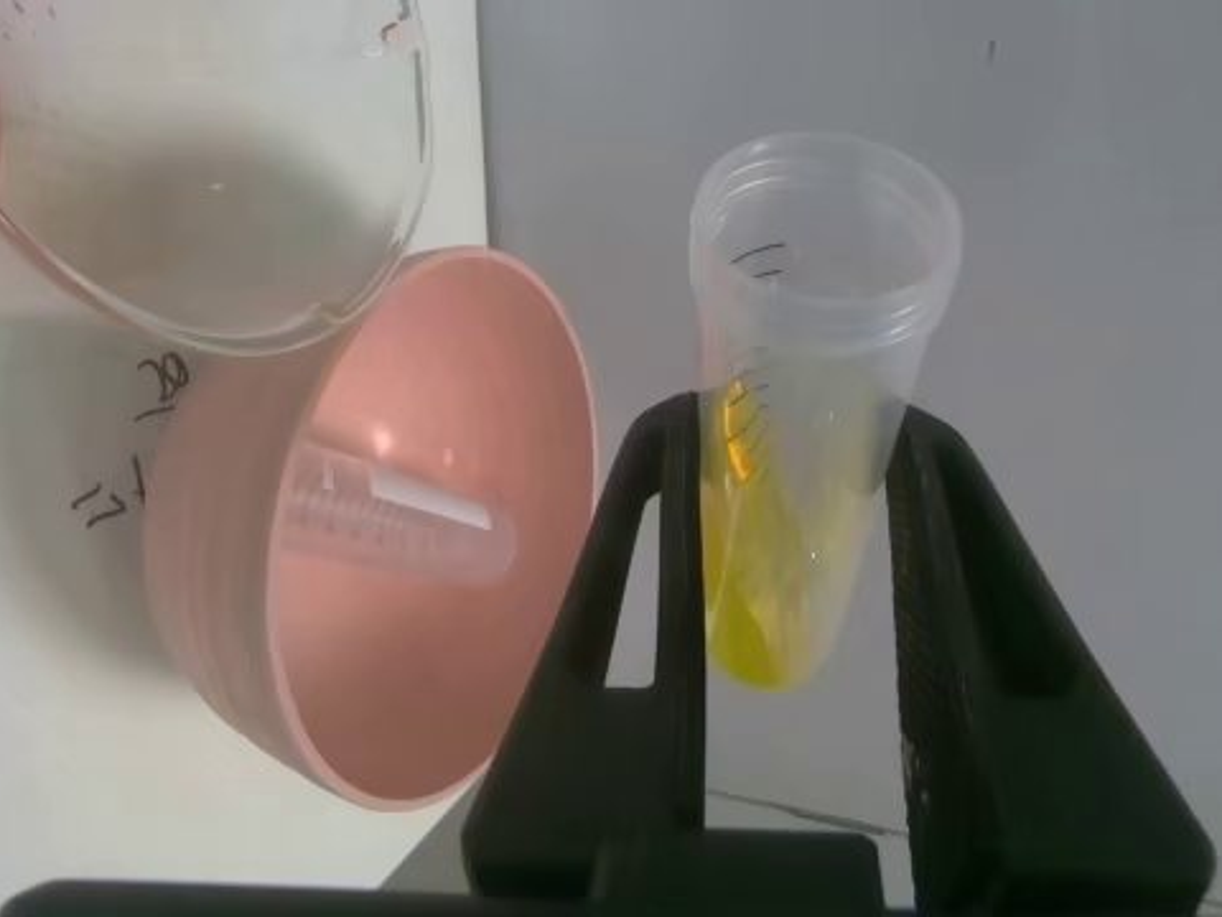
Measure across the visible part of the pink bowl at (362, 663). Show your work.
True span ≈ 12.8 cm
Edge pixels: (263, 748), (478, 250)
Span in pixels = √((478 − 263)² + (748 − 250)²) = 542 px
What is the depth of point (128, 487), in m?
0.206
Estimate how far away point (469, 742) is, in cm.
24.8
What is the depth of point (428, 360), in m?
0.261
